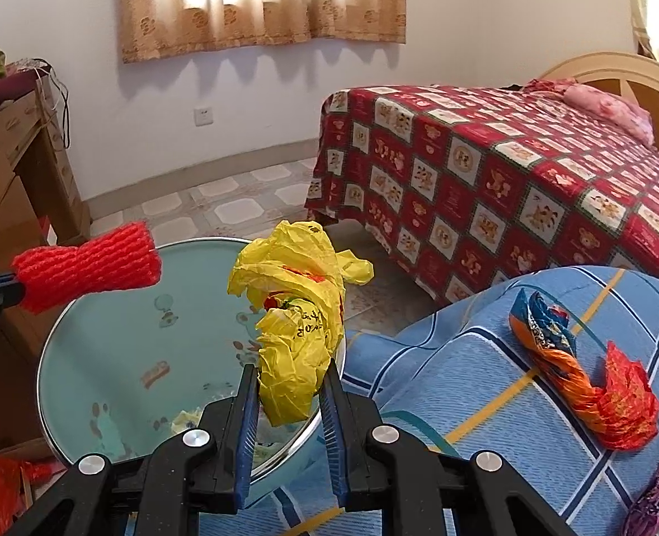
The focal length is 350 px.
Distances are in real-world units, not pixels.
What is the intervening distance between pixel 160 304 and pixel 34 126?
3.120ft

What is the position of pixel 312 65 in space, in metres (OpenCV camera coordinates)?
(-0.059, -1.078, 1.613)

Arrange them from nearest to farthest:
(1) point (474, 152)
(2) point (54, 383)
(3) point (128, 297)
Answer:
(2) point (54, 383), (3) point (128, 297), (1) point (474, 152)

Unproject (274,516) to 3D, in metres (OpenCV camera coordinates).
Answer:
(-0.022, 0.117, 0.131)

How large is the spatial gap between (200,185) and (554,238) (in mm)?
1579

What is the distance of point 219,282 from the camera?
1.012 ft

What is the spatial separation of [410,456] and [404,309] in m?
1.001

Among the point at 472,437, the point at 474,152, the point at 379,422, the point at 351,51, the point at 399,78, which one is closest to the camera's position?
the point at 379,422

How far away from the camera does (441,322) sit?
39.5cm

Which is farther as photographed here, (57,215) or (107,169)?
(107,169)

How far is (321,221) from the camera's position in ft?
4.218

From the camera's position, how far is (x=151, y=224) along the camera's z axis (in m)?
1.367

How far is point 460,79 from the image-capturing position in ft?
7.274

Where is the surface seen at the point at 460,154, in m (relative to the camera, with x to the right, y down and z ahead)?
(0.271, -0.231, 0.645)

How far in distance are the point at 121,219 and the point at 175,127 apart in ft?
1.672

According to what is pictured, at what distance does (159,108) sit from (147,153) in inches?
8.93

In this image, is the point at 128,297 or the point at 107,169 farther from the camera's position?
the point at 107,169

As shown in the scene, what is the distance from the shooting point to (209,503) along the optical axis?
0.187ft

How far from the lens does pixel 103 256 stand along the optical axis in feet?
0.588

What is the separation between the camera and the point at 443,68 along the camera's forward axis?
2.077 metres

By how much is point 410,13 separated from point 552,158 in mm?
1784

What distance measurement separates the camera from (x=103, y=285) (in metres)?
0.183

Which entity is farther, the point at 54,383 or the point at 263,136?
the point at 263,136
